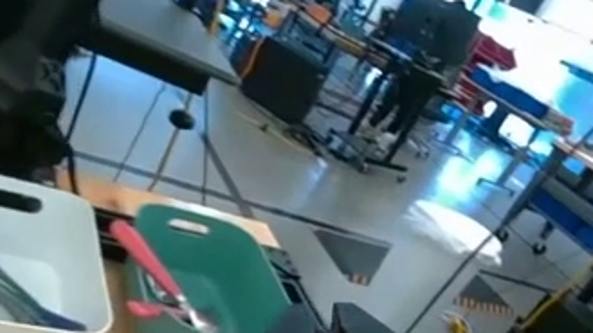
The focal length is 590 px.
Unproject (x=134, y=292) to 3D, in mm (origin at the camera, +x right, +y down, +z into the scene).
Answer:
(-157, 122, 548)

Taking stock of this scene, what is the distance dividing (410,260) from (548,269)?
9.759ft

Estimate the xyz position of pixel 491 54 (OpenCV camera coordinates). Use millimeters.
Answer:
(1740, -988, 5430)

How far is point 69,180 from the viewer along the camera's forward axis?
635mm

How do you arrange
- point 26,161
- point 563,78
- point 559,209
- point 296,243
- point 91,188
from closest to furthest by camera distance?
point 26,161, point 91,188, point 296,243, point 559,209, point 563,78

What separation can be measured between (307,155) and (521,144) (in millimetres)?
2014

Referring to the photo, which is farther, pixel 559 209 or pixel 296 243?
pixel 559 209

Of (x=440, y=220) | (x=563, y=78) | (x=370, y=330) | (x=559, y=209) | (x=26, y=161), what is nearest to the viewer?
(x=370, y=330)

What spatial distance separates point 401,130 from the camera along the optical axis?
510.4 cm

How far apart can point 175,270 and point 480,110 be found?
16.947 feet

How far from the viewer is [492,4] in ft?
18.070

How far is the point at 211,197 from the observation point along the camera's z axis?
300.6 cm

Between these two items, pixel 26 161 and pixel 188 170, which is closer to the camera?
pixel 26 161

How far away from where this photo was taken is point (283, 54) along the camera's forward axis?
484.7cm

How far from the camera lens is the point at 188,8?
4.427 ft

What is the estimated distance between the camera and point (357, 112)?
537.5 centimetres

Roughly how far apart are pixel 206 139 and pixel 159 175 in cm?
88.2

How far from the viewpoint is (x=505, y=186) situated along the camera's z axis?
5.192 m

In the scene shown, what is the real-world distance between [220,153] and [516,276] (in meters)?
2.348

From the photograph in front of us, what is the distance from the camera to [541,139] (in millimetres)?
5061

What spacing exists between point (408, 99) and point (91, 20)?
15.243 ft

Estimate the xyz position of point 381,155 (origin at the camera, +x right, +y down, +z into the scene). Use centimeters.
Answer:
(74.4, -8.4, 524.9)
